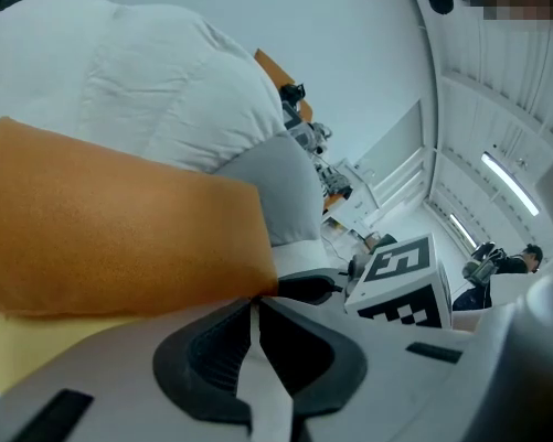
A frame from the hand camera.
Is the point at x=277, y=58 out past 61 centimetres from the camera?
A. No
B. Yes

B.

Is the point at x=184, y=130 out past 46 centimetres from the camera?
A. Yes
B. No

B.

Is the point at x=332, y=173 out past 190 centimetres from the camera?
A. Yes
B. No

B.

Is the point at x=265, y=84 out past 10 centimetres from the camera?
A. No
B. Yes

B.

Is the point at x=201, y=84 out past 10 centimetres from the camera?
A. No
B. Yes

B.

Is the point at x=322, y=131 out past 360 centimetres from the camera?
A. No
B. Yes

A.

